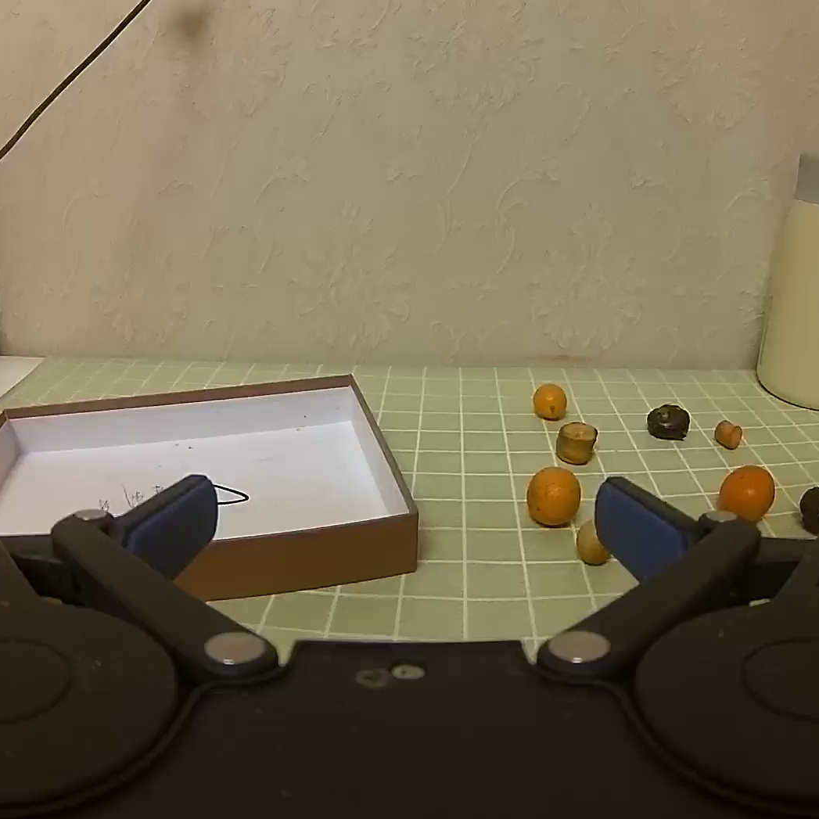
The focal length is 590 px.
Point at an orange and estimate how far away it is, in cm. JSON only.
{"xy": [555, 488], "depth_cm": 36.8}
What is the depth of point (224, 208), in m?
0.620
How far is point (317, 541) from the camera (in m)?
0.312
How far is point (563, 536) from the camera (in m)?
0.370
